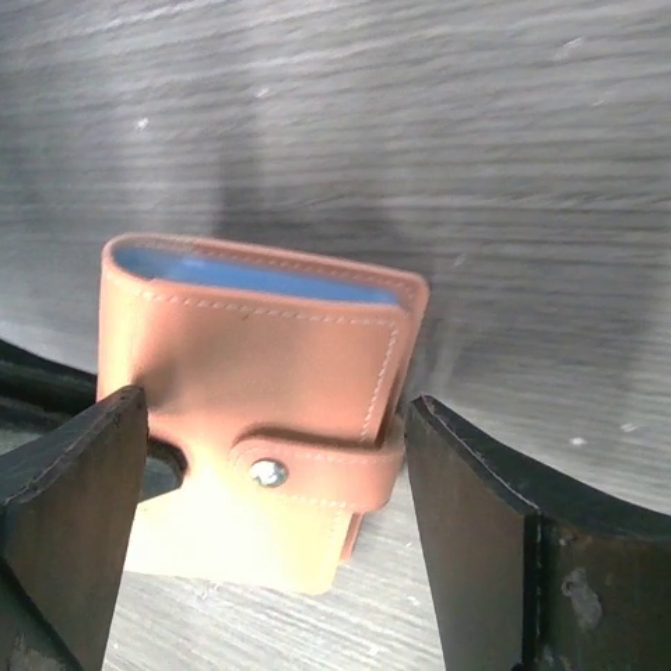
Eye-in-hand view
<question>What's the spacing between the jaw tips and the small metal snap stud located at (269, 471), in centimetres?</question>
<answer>1.8 centimetres.</answer>
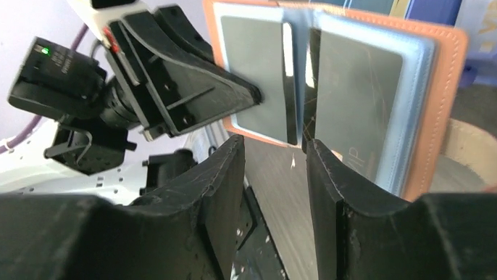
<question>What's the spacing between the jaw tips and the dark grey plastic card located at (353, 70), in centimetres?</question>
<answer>5.2 centimetres.</answer>
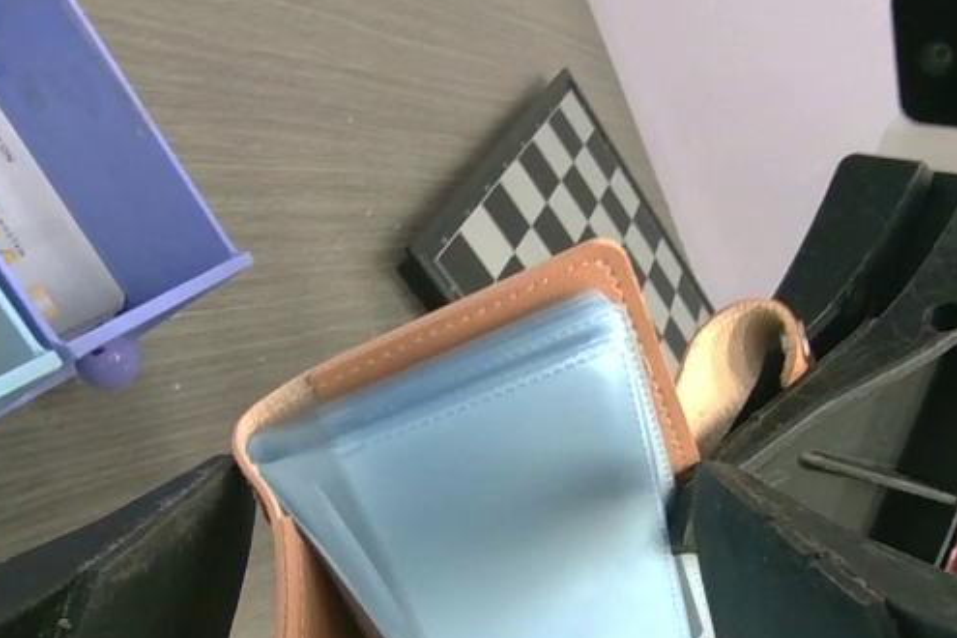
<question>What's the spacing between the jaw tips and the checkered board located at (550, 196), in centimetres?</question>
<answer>44.4 centimetres.</answer>
